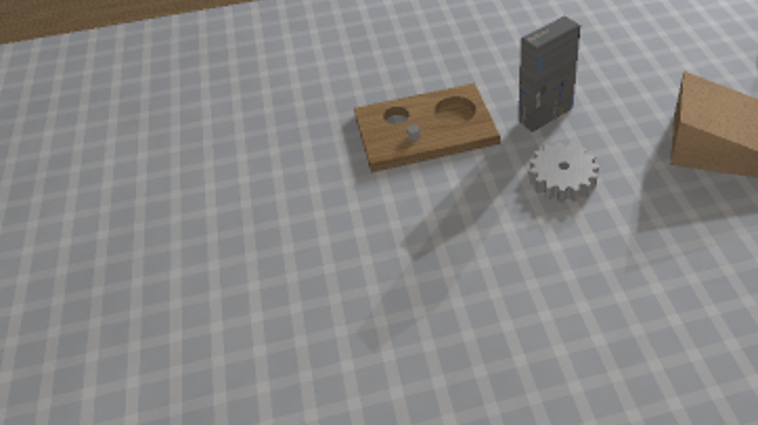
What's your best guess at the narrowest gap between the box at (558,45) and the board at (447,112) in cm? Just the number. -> 1.9
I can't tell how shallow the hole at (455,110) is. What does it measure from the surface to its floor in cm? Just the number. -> 0.7
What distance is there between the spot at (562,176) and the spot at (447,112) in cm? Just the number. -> 10.7
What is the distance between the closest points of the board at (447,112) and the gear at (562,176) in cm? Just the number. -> 3.0
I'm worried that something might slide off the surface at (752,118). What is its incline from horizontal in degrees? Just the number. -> 17
